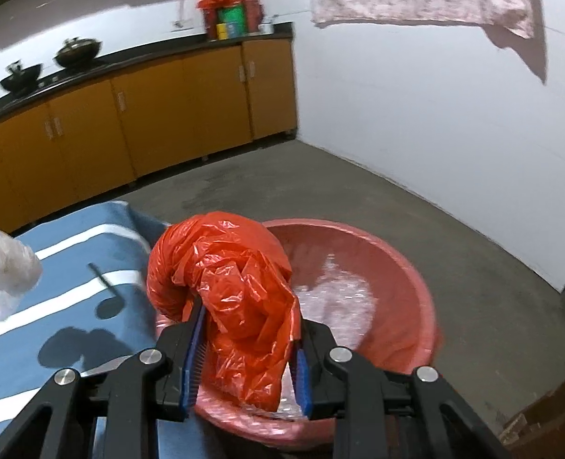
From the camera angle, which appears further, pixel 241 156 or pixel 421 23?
pixel 241 156

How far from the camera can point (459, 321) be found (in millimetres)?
771

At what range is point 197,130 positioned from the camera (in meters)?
1.61

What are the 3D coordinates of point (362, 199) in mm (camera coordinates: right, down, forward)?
(390, -145, 1371)

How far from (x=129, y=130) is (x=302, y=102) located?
1.12m

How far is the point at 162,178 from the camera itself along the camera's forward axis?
5.469ft

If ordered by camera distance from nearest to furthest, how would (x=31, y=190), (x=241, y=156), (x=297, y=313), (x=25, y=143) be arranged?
1. (x=297, y=313)
2. (x=25, y=143)
3. (x=31, y=190)
4. (x=241, y=156)

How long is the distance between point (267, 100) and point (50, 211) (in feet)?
5.01

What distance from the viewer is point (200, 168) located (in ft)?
5.70

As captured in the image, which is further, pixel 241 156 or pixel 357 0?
pixel 241 156

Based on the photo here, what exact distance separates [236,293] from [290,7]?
2.01 m

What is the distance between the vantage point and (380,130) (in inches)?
55.17

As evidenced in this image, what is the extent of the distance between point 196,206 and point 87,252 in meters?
1.06

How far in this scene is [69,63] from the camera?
3.713ft

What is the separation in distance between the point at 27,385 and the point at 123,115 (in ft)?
4.95

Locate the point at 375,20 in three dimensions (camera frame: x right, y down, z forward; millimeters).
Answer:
(480, -989, 1080)

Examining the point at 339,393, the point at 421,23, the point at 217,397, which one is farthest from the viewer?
the point at 421,23

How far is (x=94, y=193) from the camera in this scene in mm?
1421

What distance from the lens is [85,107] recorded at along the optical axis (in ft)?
3.83

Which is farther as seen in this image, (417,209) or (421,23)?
(417,209)

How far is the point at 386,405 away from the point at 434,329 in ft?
0.69

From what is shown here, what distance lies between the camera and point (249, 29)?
5.547ft

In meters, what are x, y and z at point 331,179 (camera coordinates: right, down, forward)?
(0.265, -0.269, 1.544)
